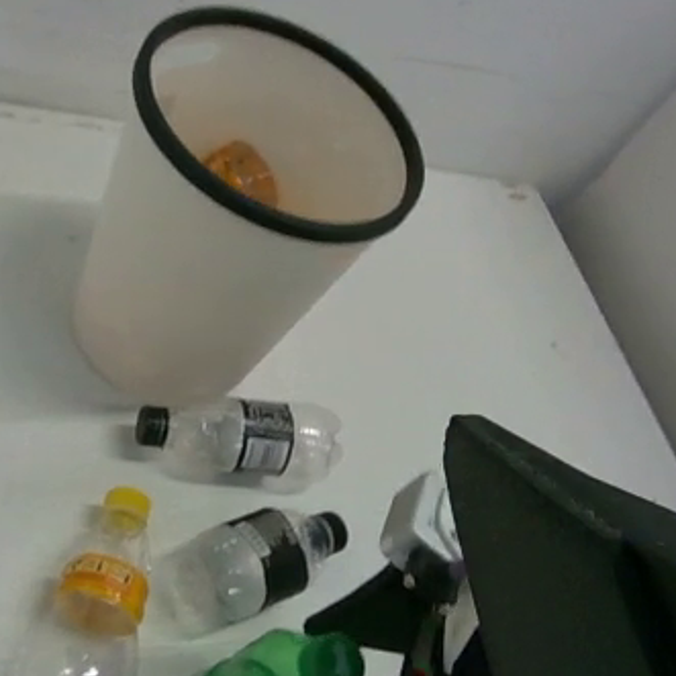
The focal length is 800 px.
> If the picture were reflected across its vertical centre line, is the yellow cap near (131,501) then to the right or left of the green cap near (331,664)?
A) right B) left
A) right
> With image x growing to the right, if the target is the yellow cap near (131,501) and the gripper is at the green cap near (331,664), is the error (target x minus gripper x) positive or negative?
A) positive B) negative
B) negative
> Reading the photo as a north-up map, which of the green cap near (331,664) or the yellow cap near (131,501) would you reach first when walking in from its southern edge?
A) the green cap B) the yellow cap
A) the green cap
